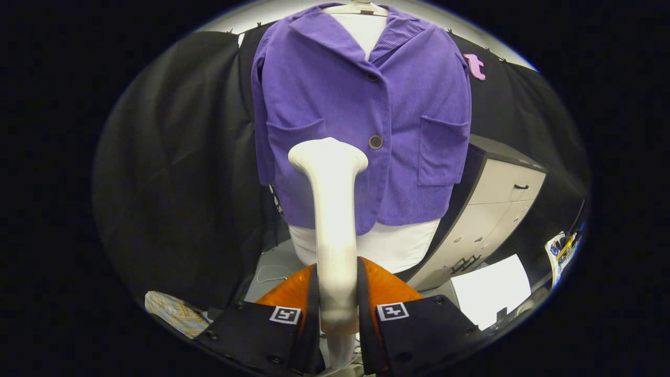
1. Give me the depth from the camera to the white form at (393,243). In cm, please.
36.8 centimetres.
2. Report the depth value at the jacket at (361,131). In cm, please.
25.1 centimetres.
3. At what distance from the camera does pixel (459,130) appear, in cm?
23.2 centimetres.
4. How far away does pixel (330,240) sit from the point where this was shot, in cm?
12.0 centimetres.
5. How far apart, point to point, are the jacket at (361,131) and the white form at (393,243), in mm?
286 millimetres.
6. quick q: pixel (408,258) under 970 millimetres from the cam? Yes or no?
Yes.
